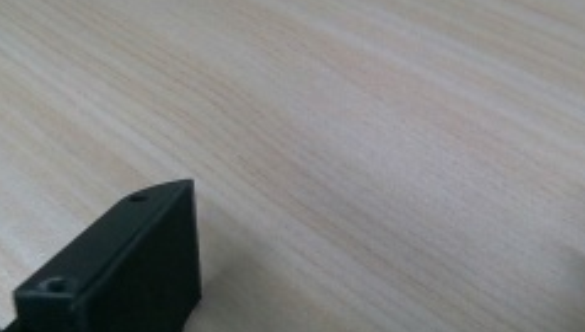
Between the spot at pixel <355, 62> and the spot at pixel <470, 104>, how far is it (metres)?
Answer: 0.029
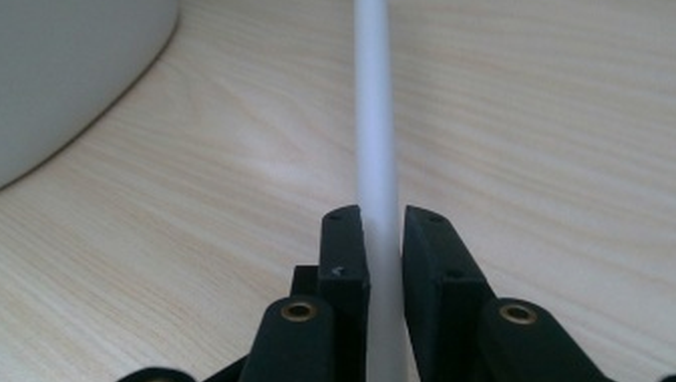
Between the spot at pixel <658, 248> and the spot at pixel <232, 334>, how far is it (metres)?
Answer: 0.151
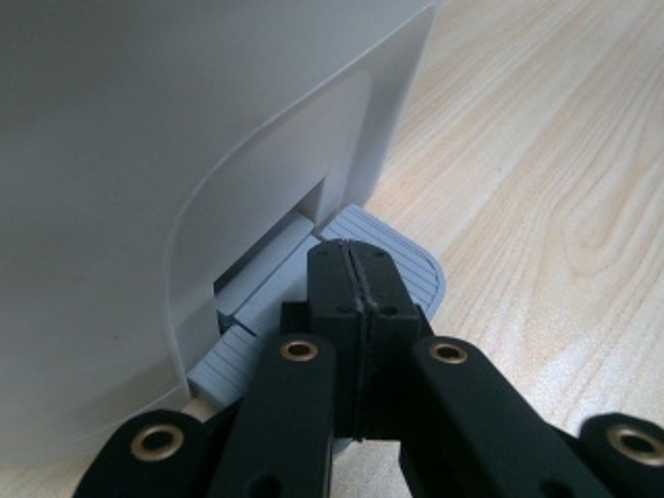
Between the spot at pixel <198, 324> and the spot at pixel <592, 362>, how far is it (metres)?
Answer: 0.111
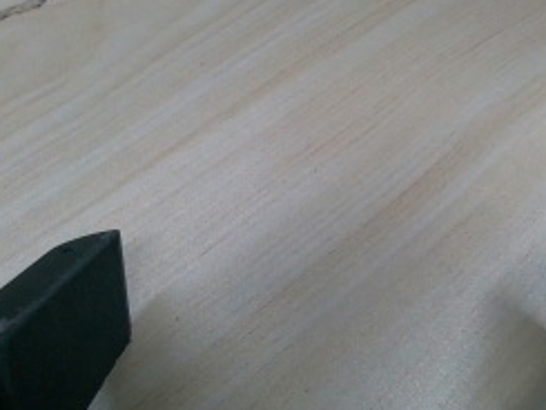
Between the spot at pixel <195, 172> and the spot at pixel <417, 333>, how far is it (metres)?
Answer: 0.064
